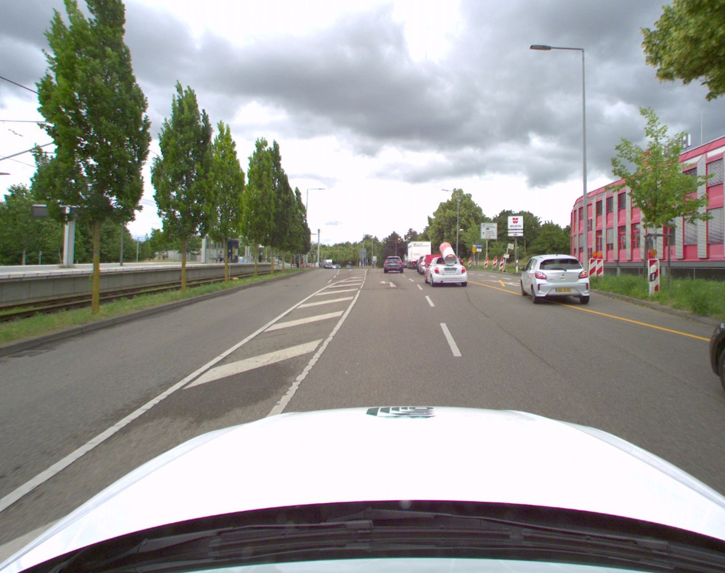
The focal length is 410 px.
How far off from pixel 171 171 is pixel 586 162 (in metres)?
17.9

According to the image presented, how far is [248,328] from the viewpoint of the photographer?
344 inches

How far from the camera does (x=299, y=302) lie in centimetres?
1302

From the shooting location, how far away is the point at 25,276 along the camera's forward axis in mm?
16055

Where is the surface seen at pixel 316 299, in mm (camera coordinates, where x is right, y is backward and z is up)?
(-1498, -14083, -384)

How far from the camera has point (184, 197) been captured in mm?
17440

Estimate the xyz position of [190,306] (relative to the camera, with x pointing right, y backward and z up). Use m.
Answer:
(-5.00, -12.60, -0.53)

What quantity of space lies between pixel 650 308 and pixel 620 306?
75cm

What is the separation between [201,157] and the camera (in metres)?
16.0

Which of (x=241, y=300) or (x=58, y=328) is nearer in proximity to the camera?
(x=58, y=328)

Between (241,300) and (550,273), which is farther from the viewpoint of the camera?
(241,300)

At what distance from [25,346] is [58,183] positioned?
5.12m

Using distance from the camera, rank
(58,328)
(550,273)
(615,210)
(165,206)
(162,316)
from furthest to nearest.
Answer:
(615,210) > (165,206) > (550,273) > (162,316) > (58,328)

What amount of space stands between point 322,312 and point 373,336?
3.51 m

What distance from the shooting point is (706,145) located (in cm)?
2326

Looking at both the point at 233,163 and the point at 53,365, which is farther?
the point at 233,163

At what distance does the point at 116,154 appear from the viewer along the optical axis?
423 inches

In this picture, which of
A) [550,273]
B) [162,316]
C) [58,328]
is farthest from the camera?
[550,273]

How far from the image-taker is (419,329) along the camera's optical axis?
26.9ft

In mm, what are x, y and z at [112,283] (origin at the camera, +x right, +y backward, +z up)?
(-12806, -22324, 269)

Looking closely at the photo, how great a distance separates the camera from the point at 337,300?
1345 centimetres

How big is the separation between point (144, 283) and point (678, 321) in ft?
83.6

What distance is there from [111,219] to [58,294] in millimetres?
9096
